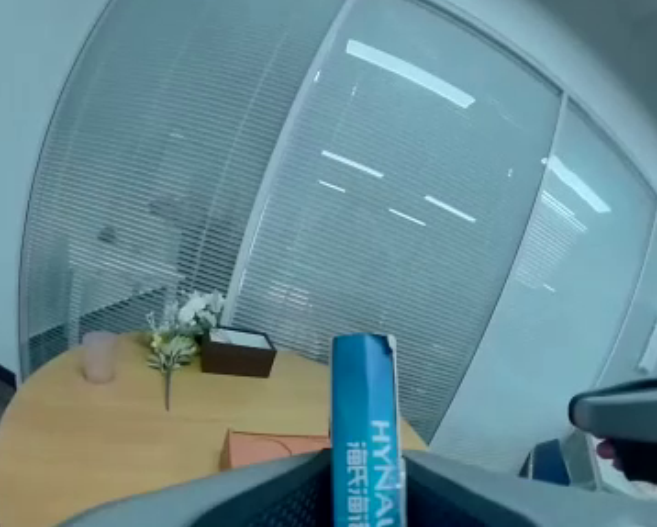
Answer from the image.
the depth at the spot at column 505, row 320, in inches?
Maybe 45.5 inches.

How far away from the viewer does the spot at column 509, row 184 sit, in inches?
It's about 43.7 inches away.

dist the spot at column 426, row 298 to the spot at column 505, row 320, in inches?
Somewhere around 17.7 inches.

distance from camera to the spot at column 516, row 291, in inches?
About 45.2 inches from the camera.

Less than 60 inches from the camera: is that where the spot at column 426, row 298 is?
Yes

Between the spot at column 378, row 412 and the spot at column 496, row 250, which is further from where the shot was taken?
Probably the spot at column 496, row 250.

